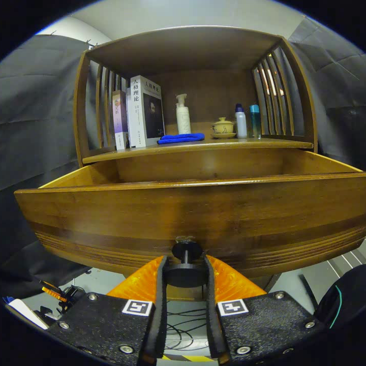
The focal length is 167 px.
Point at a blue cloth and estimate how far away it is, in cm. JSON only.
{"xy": [181, 138], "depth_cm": 49.1}
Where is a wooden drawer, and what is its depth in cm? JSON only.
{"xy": [201, 219], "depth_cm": 14.2}
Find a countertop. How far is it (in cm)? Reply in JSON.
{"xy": [257, 144], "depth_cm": 28.9}
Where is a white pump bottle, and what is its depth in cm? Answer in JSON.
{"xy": [183, 115], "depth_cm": 50.5}
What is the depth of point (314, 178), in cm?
11.9
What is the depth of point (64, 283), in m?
0.774
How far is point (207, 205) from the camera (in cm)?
13.6
